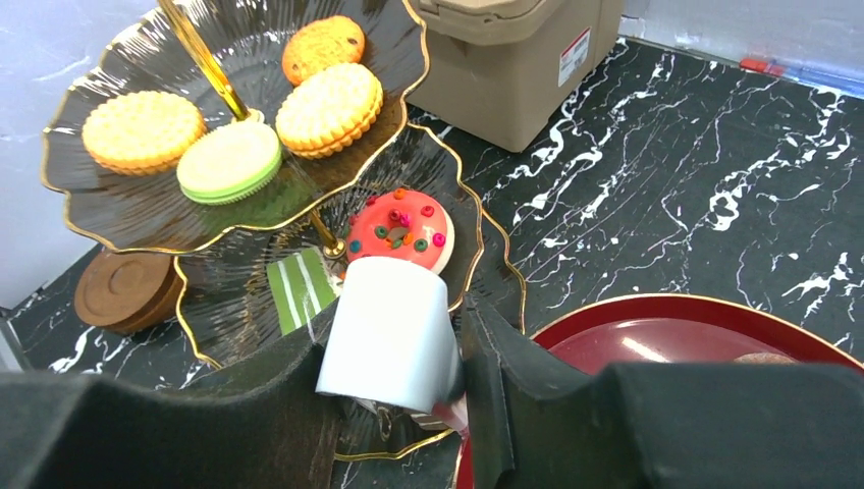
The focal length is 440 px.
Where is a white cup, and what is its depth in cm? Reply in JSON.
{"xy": [391, 364], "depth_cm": 10.2}
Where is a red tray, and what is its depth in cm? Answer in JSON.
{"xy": [664, 326], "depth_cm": 34.4}
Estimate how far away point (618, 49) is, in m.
0.517
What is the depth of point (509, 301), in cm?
35.0
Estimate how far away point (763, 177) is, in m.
0.395
